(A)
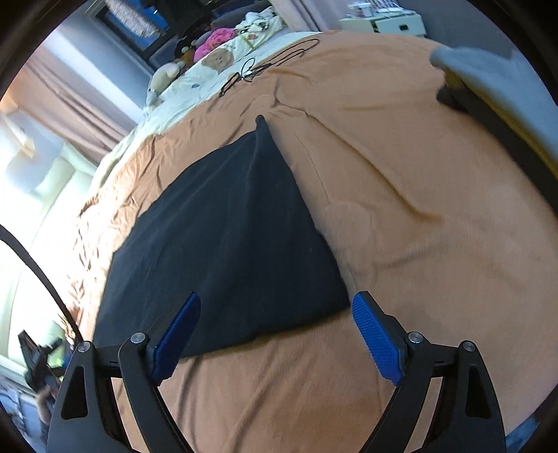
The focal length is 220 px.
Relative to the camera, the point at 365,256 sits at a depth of 18 centimeters.
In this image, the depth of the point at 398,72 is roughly 27 centimeters.
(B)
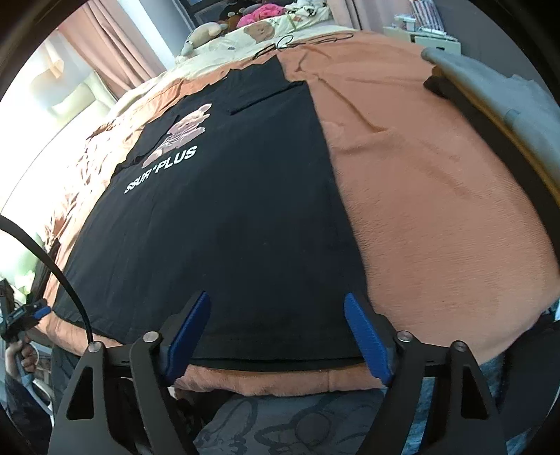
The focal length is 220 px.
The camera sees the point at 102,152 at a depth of 73 centimeters.
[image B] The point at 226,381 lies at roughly 14 centimeters from the camera.
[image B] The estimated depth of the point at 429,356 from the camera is 6 centimeters.
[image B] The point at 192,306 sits 10 centimeters from the camera.
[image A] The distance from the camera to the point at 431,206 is 17 centimeters.
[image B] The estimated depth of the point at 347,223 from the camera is 18 centimeters.
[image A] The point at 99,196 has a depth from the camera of 86 centimeters.
